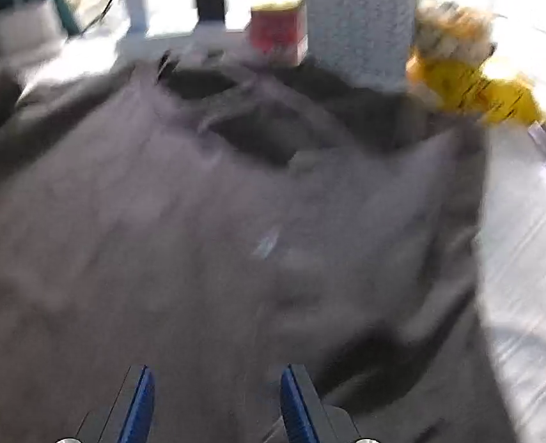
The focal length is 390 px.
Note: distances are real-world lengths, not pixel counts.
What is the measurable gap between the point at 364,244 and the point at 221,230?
0.08m

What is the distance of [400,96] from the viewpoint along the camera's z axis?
267 mm

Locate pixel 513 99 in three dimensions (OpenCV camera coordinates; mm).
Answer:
(201, -105, 271)

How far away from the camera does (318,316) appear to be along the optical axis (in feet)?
0.57

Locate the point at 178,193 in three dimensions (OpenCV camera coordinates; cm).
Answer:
(-5.7, -1.7, 23.3)

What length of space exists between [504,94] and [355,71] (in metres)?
0.13

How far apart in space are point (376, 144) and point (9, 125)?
27.9 centimetres

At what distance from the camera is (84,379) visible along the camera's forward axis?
15.1cm

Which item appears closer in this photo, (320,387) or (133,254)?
(320,387)

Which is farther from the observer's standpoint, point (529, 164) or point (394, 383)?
point (529, 164)

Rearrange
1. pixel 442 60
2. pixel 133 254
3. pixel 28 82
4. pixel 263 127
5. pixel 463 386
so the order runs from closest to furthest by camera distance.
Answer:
pixel 463 386
pixel 133 254
pixel 263 127
pixel 442 60
pixel 28 82

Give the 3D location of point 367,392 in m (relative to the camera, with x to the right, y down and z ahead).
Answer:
(0.040, 0.068, 0.146)

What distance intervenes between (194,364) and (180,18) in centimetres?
39.5

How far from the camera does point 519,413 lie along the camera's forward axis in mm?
139

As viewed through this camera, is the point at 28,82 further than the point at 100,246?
Yes

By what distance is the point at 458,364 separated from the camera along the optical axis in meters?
0.15

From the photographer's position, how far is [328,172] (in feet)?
0.77

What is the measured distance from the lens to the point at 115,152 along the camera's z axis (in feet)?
0.87

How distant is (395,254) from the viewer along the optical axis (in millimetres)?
191

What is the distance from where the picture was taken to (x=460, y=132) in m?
0.25

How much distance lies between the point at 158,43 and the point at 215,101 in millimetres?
176

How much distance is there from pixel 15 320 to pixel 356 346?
172 mm

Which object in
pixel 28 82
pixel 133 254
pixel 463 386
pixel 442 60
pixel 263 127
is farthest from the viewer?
pixel 28 82
